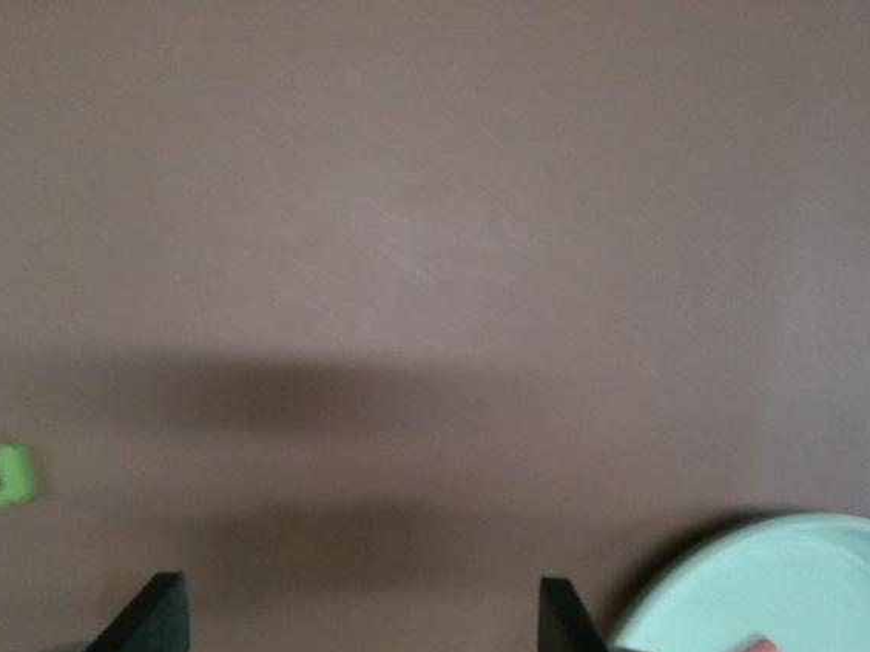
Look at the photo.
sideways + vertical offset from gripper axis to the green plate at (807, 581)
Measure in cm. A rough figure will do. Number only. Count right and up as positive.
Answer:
(+20, -5)
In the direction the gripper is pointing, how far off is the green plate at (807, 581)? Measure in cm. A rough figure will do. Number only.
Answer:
11
